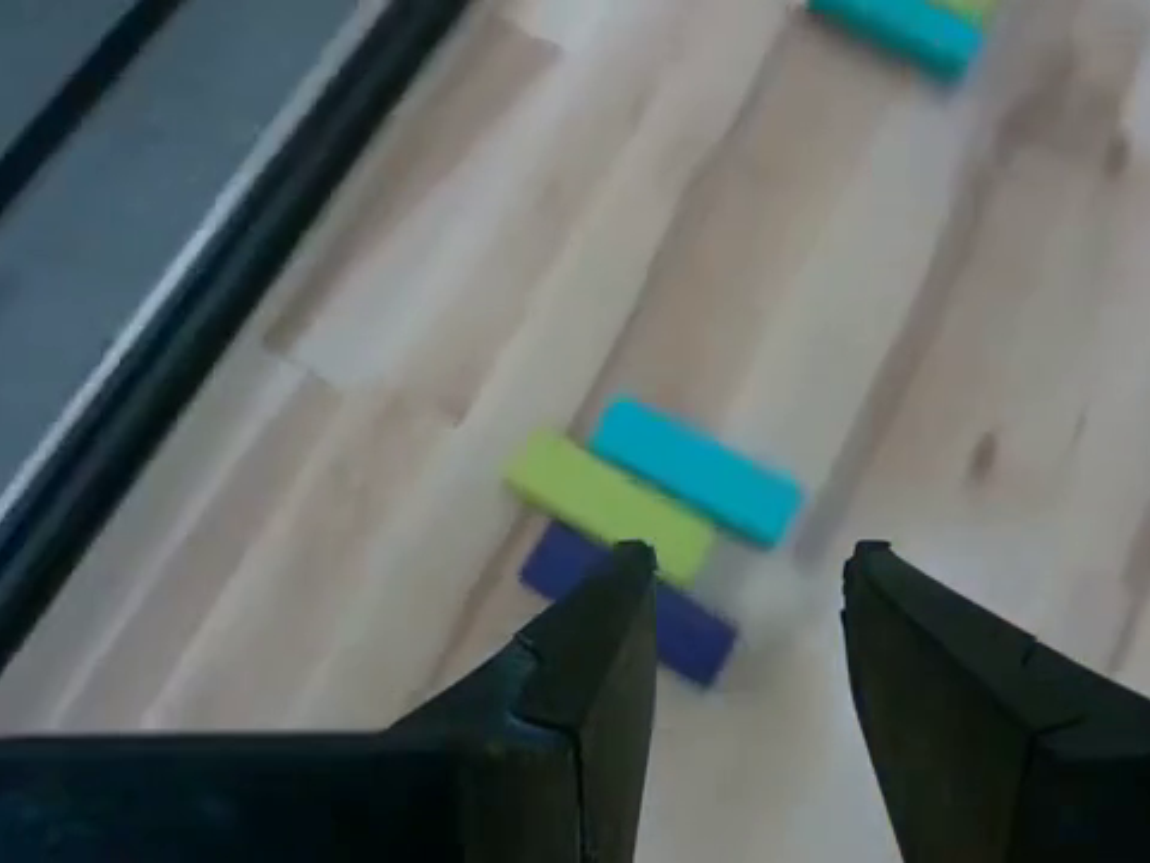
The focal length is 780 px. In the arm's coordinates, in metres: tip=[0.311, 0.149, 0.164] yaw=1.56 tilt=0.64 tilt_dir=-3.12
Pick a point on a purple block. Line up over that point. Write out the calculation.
Purple block: at (693, 634)
Spot straight below the gripper: (723, 632)
Offset right in the image ≈ -0.010 m
Offset up in the image ≈ -0.001 m
Image right, in the arm's axes = (cos(yaw), sin(yaw)) = (cos(1.56), sin(1.56)) = (0.011, 1.000)
Image up, in the arm's axes = (-sin(yaw), cos(yaw)) = (-1.000, 0.011)
Move = offset right × image right + offset up × image up = -0.010 × (0.011, 1.000) + (-0.001) × (-1.000, 0.011) = (0.001, -0.010) m
Goal = tip + move = (0.311, 0.149) + (0.001, -0.010) = (0.312, 0.139) m
Length of the move = √(0.001² + (-0.010)²) = 0.010 m
Lined up before the move (within 0.02 m)? 0.010 < 0.02, so yes
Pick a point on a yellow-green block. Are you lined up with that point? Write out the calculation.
Yellow-green block: at (561, 478)
Spot straight below the gripper: (723, 632)
Offset right in the image ≈ -0.057 m
Offset up in the image ≈ 0.052 m
Image right, in the arm's axes = (cos(yaw), sin(yaw)) = (cos(1.56), sin(1.56)) = (0.011, 1.000)
Image up, in the arm's axes = (-sin(yaw), cos(yaw)) = (-1.000, 0.011)
Move = offset right × image right + offset up × image up = -0.057 × (0.011, 1.000) + 0.052 × (-1.000, 0.011) = (-0.053, -0.056) m
Goal = tip + move = (0.311, 0.149) + (-0.053, -0.056) = (0.258, 0.093) m
Length of the move = √((-0.053)² + (-0.056)²) = 0.077 m
Lined up (within 0.02 m)? 0.077 ≥ 0.02, so no
